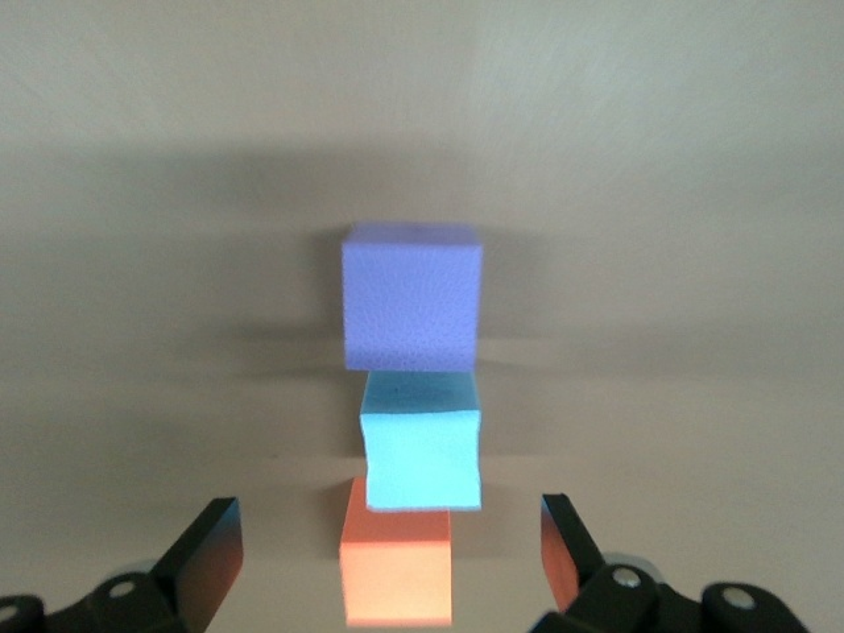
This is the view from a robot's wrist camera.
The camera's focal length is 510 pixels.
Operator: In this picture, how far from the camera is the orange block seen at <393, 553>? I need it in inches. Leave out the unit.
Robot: 10.8
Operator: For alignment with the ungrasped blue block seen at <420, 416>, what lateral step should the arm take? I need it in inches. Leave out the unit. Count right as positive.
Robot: +0.4
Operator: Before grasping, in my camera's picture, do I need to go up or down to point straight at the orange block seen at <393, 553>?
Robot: down
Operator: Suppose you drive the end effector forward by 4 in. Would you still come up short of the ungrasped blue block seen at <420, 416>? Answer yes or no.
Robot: no
